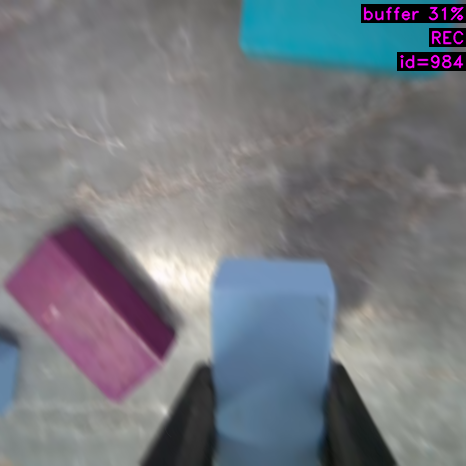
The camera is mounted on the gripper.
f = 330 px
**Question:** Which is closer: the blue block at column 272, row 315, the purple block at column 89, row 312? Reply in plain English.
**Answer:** Of the blue block at column 272, row 315 and the purple block at column 89, row 312, nearest the camera position is the blue block.

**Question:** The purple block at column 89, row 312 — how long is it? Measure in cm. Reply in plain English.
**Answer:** Physically, the purple block at column 89, row 312 is about 5.8 cm in length.

